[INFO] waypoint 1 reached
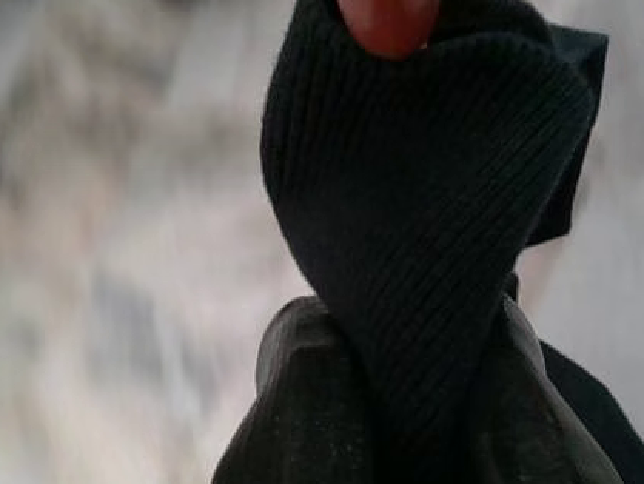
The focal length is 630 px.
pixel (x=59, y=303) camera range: 88 centimetres
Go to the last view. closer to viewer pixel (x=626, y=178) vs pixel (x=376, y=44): pixel (x=376, y=44)
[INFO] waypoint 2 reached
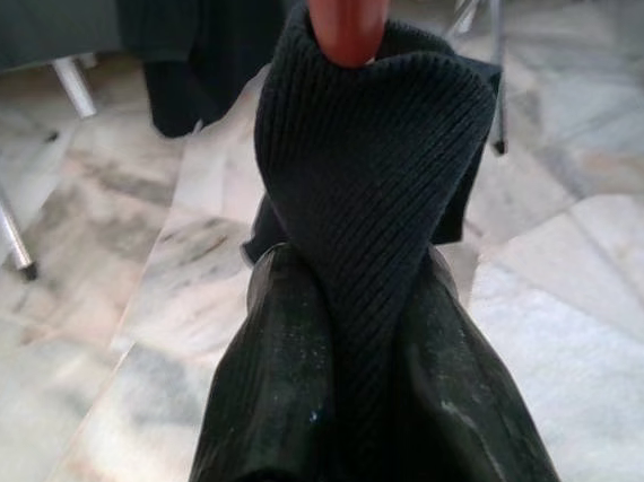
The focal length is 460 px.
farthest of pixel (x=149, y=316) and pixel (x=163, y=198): pixel (x=163, y=198)
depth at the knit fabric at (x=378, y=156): 7 centimetres
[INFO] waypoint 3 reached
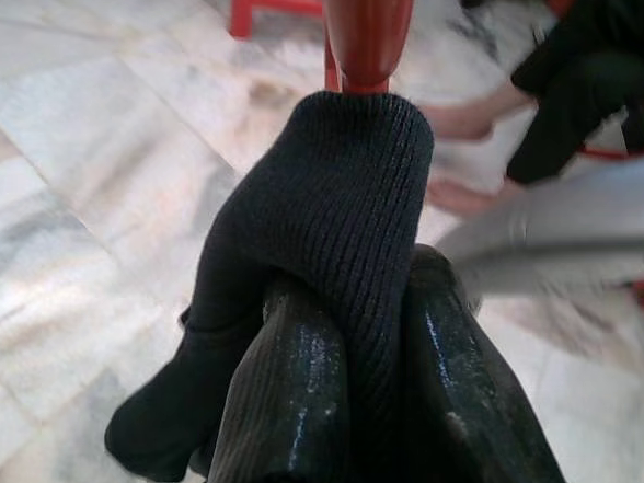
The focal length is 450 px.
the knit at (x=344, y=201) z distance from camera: 8 centimetres
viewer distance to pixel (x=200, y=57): 114 centimetres
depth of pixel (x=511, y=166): 94 centimetres
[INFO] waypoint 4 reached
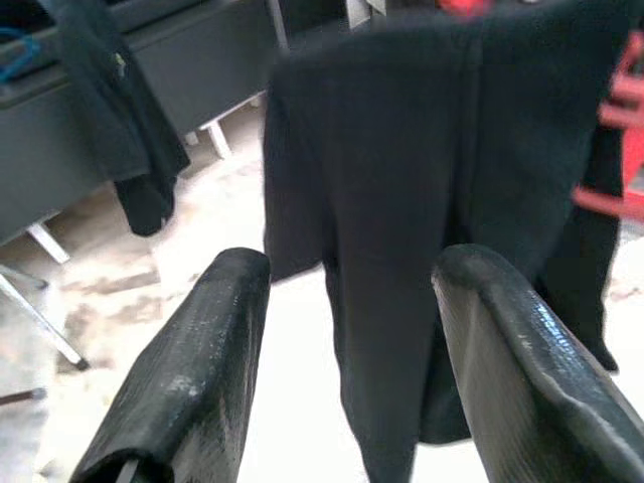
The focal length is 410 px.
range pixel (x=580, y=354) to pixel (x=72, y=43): 114 centimetres
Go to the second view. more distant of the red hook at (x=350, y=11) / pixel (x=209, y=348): pixel (x=209, y=348)
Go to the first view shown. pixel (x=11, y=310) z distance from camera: 89 centimetres
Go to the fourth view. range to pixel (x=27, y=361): 113 centimetres
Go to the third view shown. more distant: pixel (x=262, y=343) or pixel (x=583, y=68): pixel (x=583, y=68)
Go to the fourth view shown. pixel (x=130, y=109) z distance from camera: 105 centimetres
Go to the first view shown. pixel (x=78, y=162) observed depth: 99 centimetres
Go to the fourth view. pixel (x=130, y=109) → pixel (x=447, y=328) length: 115 centimetres
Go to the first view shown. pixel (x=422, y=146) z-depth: 7 centimetres
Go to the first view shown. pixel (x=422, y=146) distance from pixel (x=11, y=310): 94 centimetres
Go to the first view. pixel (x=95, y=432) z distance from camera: 79 centimetres
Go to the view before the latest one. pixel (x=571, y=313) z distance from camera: 109 centimetres
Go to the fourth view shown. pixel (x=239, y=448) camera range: 7 centimetres
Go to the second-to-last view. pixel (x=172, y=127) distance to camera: 103 centimetres
